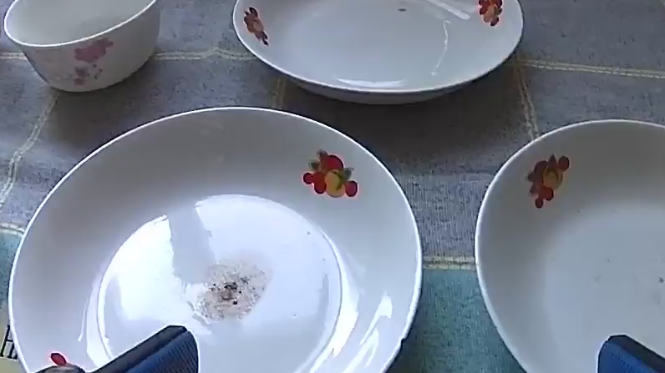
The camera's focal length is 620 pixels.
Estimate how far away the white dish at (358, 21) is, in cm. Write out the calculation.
True size ≈ 18.2 cm
Edge pixels: (233, 22), (522, 22)
Size in pixels = 522 - 233 = 289 px
Depth = focal length * true size / size in pixels = 620 * 18.2 / 289 = 39.0 cm
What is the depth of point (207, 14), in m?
0.423
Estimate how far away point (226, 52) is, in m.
0.392
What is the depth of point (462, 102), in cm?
36.9
